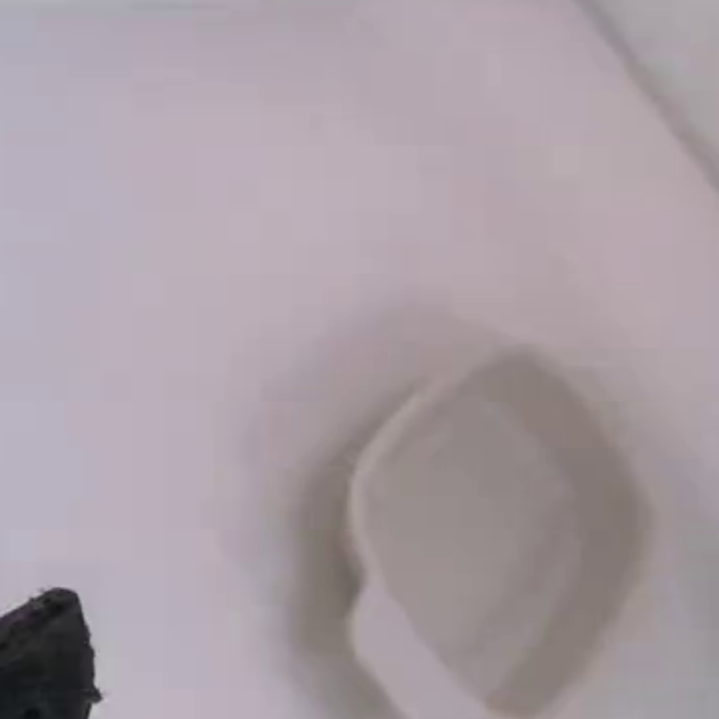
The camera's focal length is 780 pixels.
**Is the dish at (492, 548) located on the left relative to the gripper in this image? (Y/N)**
N.

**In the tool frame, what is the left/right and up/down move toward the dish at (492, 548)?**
It's 0.4 in right and 7.4 in down.

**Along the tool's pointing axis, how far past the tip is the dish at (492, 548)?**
The dish at (492, 548): 9.2 in.

